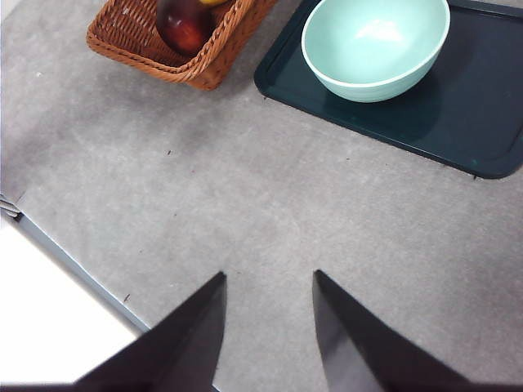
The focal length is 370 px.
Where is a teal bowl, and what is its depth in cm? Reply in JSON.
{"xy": [369, 49], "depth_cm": 36.8}
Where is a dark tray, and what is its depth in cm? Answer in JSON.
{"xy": [460, 118], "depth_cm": 31.6}
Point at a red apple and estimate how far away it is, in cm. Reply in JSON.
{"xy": [184, 20], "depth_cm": 40.2}
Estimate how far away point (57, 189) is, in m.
0.447
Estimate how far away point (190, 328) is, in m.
0.085
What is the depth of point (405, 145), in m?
0.320
